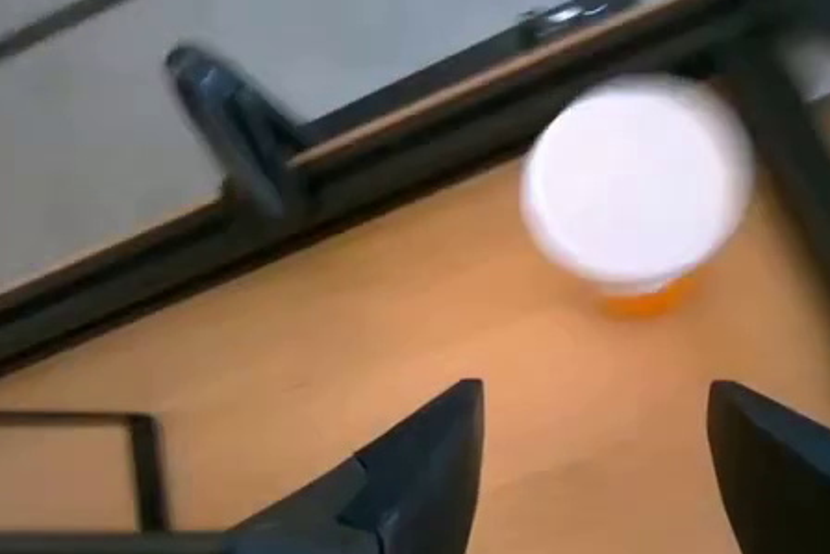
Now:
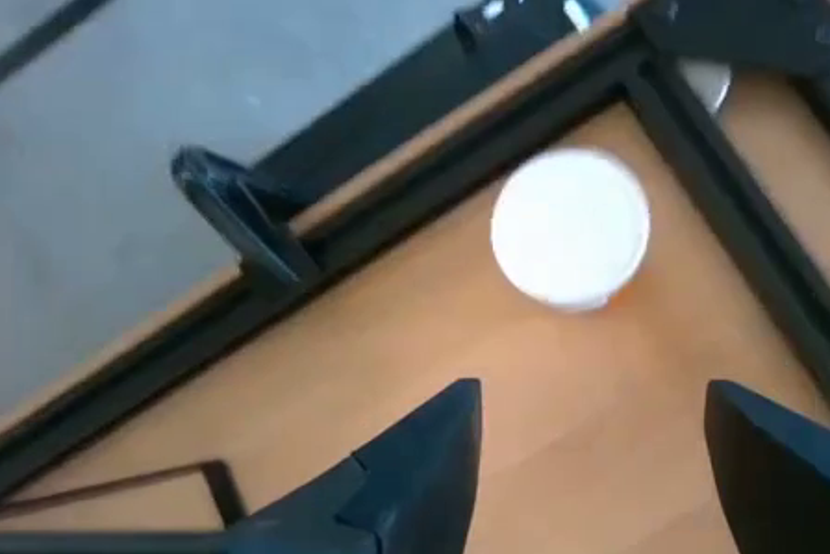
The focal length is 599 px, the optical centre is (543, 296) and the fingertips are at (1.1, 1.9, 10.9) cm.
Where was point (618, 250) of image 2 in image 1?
[691, 221]
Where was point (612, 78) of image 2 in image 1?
[708, 41]
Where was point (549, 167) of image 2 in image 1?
[617, 105]
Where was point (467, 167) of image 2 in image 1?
[513, 115]
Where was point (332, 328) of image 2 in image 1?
[319, 282]
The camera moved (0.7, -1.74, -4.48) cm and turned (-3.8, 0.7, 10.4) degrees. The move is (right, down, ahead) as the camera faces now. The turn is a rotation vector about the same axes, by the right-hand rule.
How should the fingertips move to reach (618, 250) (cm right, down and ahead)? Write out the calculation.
Match in image 1: (691, 221)
Lens distortion: small
With the camera's turn undone = (691, 221) rotated by (3.8, -0.7, -10.4) degrees = (665, 156)
Shift in y = 156 − 250 = -94 px
Pixels from centre = 156 − 296 = -140 px
Depth = (focal length × move down − pixels from centre × move ahead) ÷ shift = (599 × (-1.74) − (-140) × (-4.48)) ÷ (-94) = (-1042.26 − 627.2) ÷ (-94) = -1669.46 ÷ (-94) = 17.8 cm
Right of the camera = (x − centre x) × depth ÷ focal length = (618 − 543) × 17.8 ÷ 599 = 2.2 cm
Down from the camera = (y − centre y) × depth ÷ focal length = (250 − 296) × 17.8 ÷ 599 = -1.4 cm
Offset = (right, down, depth) − fingertips = (2.2, -1.4, 17.8) − (1.1, 1.9, 10.9) = (1.1, -3.3, 6.9) cm
Between the fingers? no
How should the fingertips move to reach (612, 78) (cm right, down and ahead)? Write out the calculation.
Match in image 1: (708, 41)
Lens distortion: small
With the camera's turn undone = (708, 41) rotated by (3.8, -0.7, -10.4) degrees = (652, -32)
Shift in y = -32 − 78 = -110 px
Pixels from centre = -32 − 296 = -328 px
Depth = (focal length × move down − pixels from centre × move ahead) ÷ shift = (599 × (-1.74) − (-328) × (-4.48)) ÷ (-110) = (-1042.26 − 1469.44) ÷ (-110) = -2511.7 ÷ (-110) = 22.8 cm
Right of the camera = (x − centre x) × depth ÷ focal length = (612 − 543) × 22.8 ÷ 599 = 2.6 cm
Down from the camera = (y − centre y) × depth ÷ focal length = (78 − 296) × 22.8 ÷ 599 = -8.3 cm
Offset = (right, down, depth) − fingertips = (2.6, -8.3, 22.8) − (1.1, 1.9, 10.9) = (1.5, -10.2, 11.9) cm
Between the fingers? no
